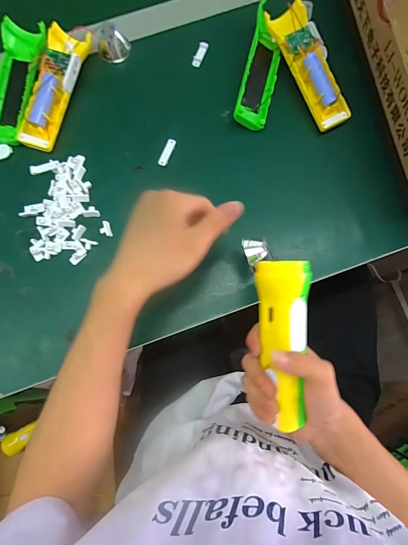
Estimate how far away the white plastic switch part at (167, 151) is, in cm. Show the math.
Endpoints: (173, 139), (160, 166)
Actual span: about 3.9 cm
Span in the image = sqrt((173 - 160)^2 + (166 - 139)^2) = 30 px
Focal length: about 310 px
Distance = focal length * actual span / span in the image = 310 * 3.9 / 30 = 40.3 cm
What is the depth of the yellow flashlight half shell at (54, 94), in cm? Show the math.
Endpoints: (82, 28), (47, 152)
Actual span: about 16.5 cm
Span in the image = sqrt((82 - 47)^2 + (152 - 28)^2) = 129 px
Distance = focal length * actual span / span in the image = 310 * 16.5 / 129 = 39.7 cm
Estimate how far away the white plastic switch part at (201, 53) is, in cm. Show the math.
Endpoints: (205, 41), (194, 67)
Actual span: about 3.9 cm
Span in the image = sqrt((205 - 194)^2 + (67 - 41)^2) = 28 px
Distance = focal length * actual span / span in the image = 310 * 3.9 / 28 = 43.2 cm
